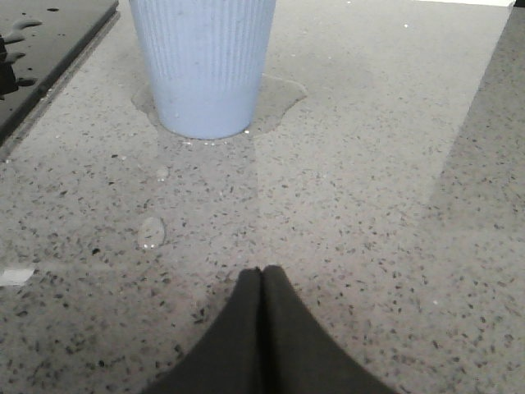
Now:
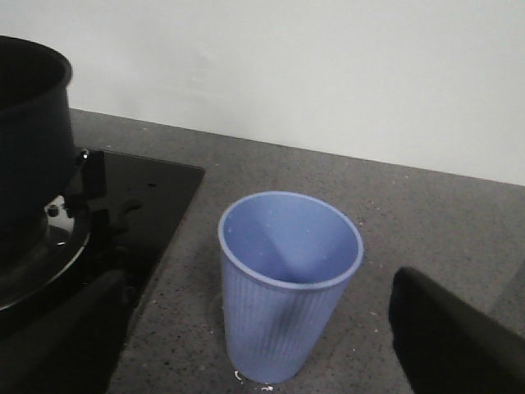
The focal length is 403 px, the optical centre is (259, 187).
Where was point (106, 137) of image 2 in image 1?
out of view
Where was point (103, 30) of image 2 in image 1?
out of view
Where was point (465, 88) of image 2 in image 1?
out of view
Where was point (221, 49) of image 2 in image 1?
out of view
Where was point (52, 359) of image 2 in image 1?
on the gripper
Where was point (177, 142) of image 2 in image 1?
out of view
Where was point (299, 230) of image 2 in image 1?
out of view
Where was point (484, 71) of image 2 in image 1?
out of view
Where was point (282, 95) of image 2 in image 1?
out of view
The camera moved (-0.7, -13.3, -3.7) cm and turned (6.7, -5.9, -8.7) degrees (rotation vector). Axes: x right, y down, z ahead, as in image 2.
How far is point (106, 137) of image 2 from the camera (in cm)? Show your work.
In image 1: out of view, so can't triangulate
Depth ≈ 49.8 cm
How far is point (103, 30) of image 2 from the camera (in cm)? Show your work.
In image 1: out of view, so can't triangulate
Depth ≈ 47.5 cm
